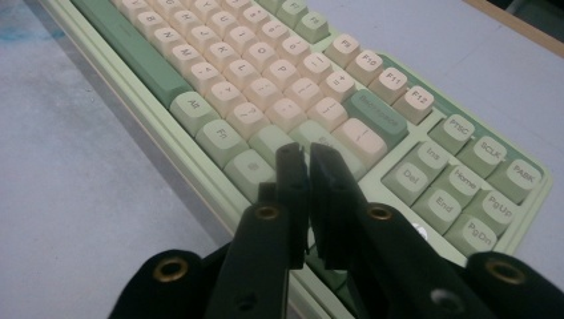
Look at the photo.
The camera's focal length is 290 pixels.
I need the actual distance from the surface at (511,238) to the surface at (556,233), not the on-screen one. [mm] Straight-line distance, the surface at (511,238) to the surface at (556,233): 75 millimeters.
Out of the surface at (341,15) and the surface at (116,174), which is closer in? Between the surface at (341,15) and the surface at (116,174), the lens is nearest to the surface at (116,174).
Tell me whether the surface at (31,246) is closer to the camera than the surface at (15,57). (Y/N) Y
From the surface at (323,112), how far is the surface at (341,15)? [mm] A string stretched from the surface at (323,112) to the surface at (341,15) would measure 168 millimeters.
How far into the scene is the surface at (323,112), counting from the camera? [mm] The camera sees the surface at (323,112) at a depth of 158 millimeters.
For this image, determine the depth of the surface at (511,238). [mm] The surface at (511,238) is at a depth of 138 millimeters.
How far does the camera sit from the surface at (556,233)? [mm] Seen from the camera, the surface at (556,233) lies at a depth of 180 millimeters.
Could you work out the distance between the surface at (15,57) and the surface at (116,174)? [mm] The straight-line distance between the surface at (15,57) and the surface at (116,174) is 113 millimeters.
